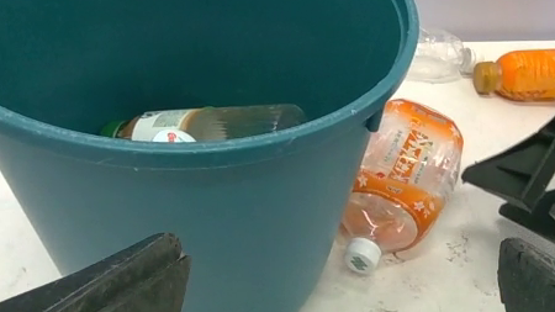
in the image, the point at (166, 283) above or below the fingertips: below
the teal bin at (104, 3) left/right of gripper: left
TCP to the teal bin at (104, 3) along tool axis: 244 mm
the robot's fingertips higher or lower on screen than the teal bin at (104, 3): lower
